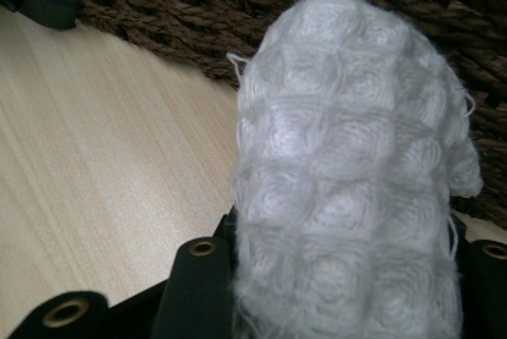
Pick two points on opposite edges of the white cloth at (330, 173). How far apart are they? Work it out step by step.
True size ≈ 6.3 cm
Opposite edges: (235, 176), (478, 170)
Apparent size = √((478 − 235)² + (176 − 170)²) = 243 px
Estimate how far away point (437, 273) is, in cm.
6.2
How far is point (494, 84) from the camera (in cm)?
7.1
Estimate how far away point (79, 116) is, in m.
0.142
